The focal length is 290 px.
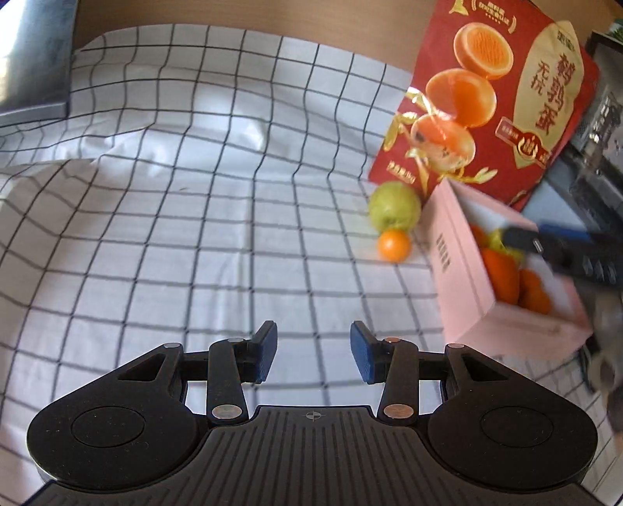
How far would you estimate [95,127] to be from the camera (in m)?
0.249

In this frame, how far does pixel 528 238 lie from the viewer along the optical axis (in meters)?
0.160

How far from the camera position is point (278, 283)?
0.233m

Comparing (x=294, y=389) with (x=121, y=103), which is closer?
(x=294, y=389)

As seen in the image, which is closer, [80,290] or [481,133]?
[80,290]

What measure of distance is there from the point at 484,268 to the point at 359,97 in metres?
0.276

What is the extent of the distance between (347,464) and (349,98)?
1.303 feet

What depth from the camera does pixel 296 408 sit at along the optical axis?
0.202ft

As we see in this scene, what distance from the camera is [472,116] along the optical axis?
0.907ft

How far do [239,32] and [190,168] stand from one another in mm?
182

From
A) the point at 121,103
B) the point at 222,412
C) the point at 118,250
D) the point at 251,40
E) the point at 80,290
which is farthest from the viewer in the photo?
the point at 251,40

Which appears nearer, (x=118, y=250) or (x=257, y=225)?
(x=118, y=250)

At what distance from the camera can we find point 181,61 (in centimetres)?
27.7

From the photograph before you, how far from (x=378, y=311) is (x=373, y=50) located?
32.2 cm

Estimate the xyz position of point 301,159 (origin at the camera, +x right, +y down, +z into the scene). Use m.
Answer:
(-0.012, -0.116, 0.335)

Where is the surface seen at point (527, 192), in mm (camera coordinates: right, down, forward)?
(315, -94, 333)

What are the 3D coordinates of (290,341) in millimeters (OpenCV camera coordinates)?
(-15, 60, 200)

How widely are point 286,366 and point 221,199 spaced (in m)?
0.182

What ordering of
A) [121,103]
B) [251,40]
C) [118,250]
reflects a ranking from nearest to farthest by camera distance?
[118,250]
[121,103]
[251,40]

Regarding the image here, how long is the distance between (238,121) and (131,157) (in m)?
0.125

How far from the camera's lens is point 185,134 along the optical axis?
27.6 cm

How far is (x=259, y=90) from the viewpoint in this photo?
30.5 centimetres

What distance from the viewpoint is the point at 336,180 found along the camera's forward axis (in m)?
0.368
